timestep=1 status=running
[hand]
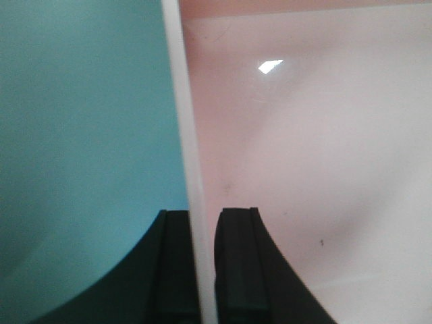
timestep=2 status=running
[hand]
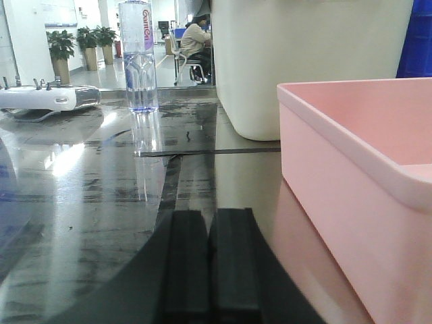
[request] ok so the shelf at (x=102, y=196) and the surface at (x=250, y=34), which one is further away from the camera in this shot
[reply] surface at (x=250, y=34)
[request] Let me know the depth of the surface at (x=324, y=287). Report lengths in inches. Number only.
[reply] 8.5
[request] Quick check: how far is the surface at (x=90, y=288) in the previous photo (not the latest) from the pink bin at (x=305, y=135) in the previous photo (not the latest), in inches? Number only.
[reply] 5.5
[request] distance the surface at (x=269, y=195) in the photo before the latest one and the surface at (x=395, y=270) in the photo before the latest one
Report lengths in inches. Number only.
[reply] 3.4
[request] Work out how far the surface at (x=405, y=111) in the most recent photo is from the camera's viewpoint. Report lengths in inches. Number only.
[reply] 14.2
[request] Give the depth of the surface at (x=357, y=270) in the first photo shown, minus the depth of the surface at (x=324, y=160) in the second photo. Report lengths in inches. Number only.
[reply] -2.0
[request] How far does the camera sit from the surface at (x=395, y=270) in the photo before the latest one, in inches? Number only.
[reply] 7.5
